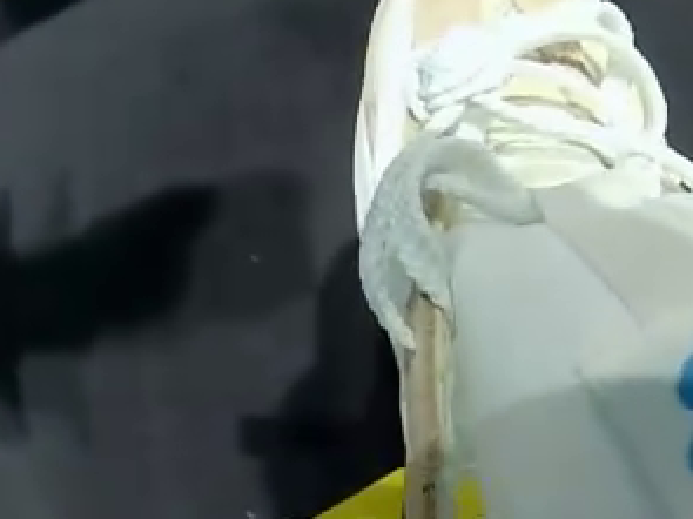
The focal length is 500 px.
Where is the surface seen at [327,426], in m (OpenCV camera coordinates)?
(-0.009, 0.065, 0.189)

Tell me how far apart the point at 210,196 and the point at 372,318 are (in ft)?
0.294

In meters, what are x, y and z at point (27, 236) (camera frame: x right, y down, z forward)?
(-0.184, -0.015, 0.241)

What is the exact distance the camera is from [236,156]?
212 millimetres

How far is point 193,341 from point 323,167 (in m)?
0.092

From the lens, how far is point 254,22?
22.0 cm

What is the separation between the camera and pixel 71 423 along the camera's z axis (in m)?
0.221

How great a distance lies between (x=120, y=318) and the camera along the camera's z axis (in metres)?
0.218

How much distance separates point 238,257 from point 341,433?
8.3 cm

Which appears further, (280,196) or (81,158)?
(81,158)

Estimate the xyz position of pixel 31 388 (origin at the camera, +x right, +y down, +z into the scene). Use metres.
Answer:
(-0.178, 0.067, 0.230)

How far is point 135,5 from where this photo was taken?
0.243m

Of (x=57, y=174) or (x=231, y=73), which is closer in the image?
(x=231, y=73)

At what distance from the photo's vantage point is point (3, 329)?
9.44 inches

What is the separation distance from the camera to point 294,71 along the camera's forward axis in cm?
21.1

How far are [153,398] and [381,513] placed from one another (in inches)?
5.88

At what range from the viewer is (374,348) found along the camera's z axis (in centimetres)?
18.7

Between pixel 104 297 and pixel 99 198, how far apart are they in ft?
0.161

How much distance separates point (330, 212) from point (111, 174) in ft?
0.391

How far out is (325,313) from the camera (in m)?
0.194
